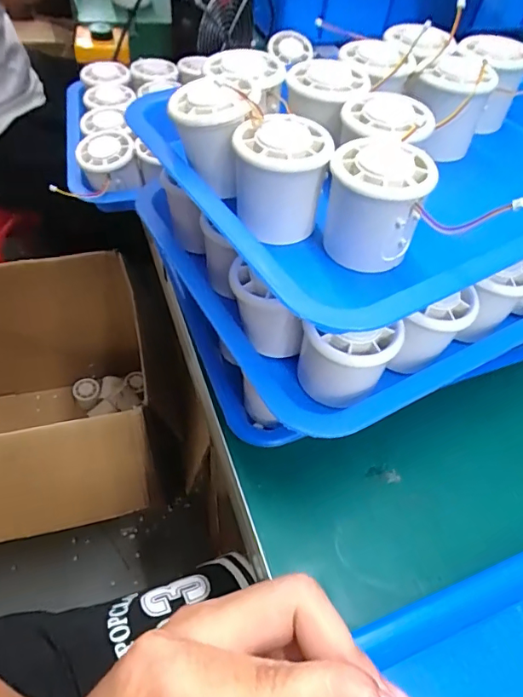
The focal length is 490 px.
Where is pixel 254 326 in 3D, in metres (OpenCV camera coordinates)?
(-0.005, -0.014, 0.310)

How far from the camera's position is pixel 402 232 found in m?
0.278

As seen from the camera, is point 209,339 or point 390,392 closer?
point 390,392

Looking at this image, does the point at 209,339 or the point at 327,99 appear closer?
the point at 327,99

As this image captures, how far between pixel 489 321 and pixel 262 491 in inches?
7.50

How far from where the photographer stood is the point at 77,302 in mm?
984

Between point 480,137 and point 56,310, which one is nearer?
point 480,137

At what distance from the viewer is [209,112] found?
0.963 feet

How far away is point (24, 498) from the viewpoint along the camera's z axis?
2.367 ft

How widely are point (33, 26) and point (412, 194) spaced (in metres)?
1.653

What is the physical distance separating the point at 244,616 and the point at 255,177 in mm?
222

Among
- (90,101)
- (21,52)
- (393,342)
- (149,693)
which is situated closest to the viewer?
(149,693)

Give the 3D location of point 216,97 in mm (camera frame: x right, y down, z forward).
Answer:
(-27, -150, 294)

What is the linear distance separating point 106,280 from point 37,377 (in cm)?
35.4

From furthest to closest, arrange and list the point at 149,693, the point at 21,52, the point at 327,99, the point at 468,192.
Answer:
the point at 21,52
the point at 468,192
the point at 327,99
the point at 149,693

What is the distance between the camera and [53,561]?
3.033ft

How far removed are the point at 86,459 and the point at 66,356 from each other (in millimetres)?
432

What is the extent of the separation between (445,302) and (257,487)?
0.566 feet

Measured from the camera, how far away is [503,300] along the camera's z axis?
0.317m

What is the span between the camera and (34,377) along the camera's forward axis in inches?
44.84

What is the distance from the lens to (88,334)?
105.2 centimetres

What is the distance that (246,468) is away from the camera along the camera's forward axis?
343 mm

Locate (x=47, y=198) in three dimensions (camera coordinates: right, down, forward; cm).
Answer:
(-42.0, -29.3, 96.4)
